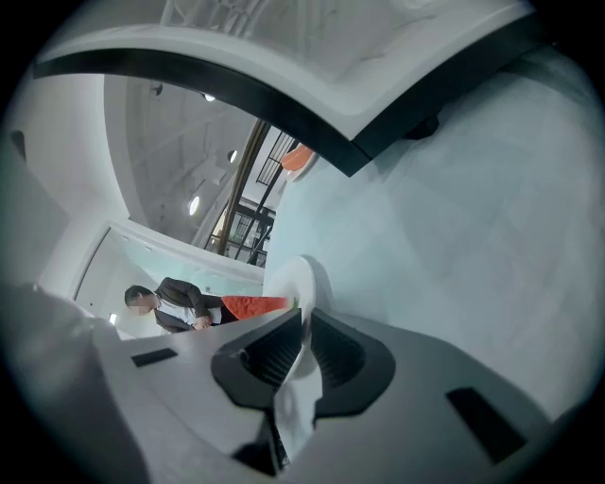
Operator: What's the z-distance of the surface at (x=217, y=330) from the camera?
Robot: 2.4 inches
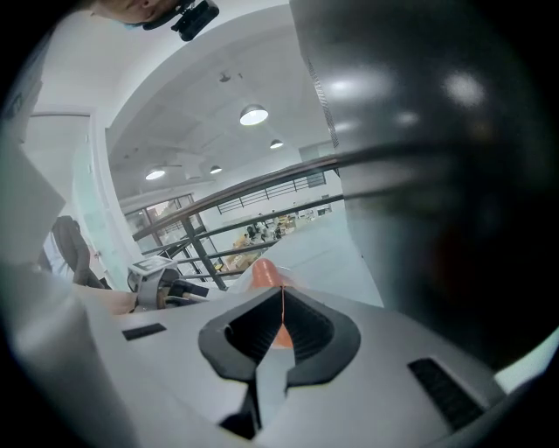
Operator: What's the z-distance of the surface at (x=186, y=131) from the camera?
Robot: 97.8 inches
